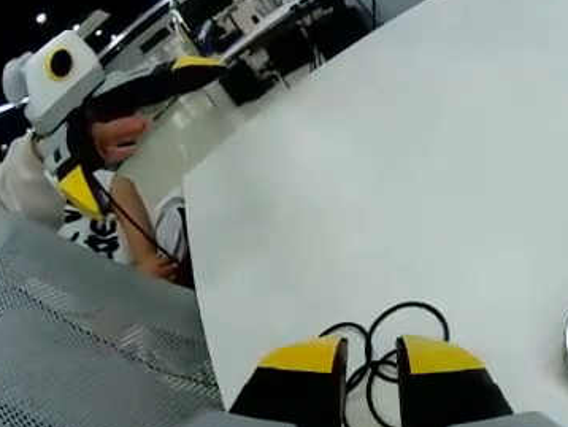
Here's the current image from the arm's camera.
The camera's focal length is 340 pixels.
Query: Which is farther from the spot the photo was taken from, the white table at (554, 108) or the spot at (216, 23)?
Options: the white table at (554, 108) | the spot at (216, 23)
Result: the spot at (216, 23)
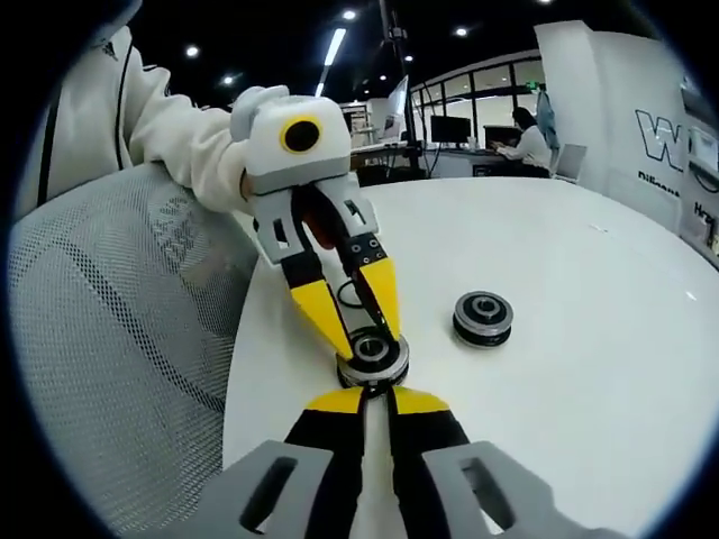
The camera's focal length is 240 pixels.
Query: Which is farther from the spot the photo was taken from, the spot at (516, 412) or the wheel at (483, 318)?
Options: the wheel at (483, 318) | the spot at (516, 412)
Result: the wheel at (483, 318)
